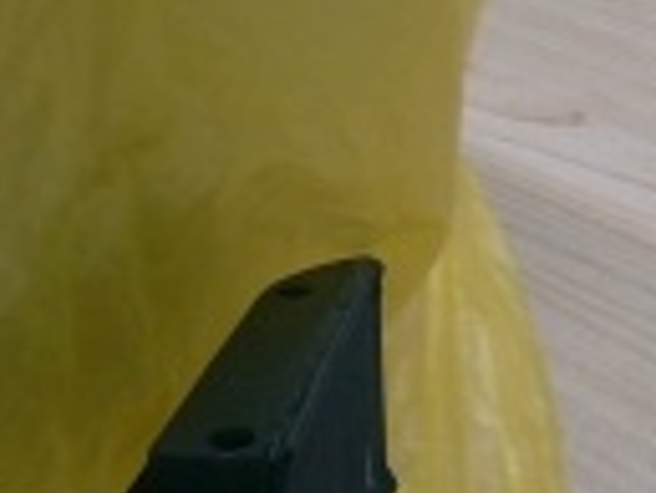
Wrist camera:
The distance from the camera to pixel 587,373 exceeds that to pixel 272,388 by 12.2 cm.
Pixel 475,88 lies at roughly 26.8 cm from the camera.
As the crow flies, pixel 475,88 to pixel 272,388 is 19.9 cm.
